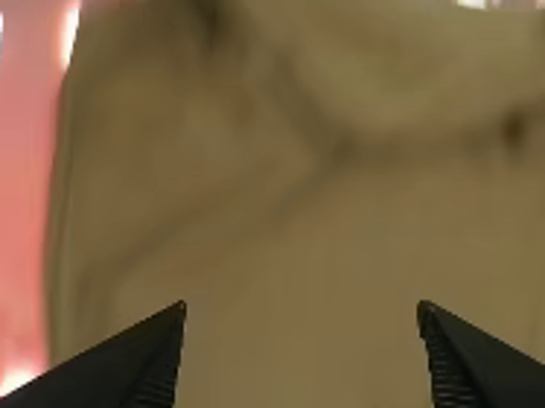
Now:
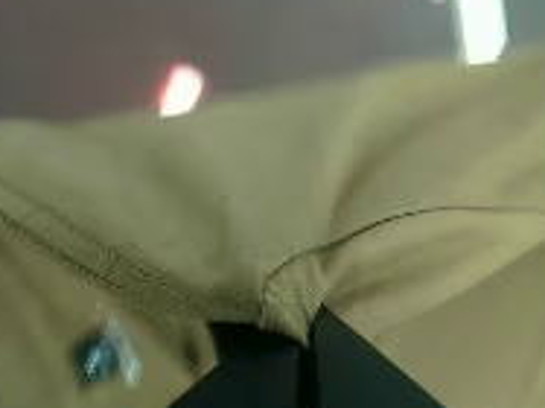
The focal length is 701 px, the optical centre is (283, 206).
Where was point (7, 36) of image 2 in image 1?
out of view
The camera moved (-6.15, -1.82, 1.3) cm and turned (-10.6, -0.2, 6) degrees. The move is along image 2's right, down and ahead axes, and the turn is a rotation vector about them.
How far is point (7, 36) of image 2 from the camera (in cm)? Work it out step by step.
In image 1: out of view, so can't triangulate
Estimated depth ≈ 26.8 cm
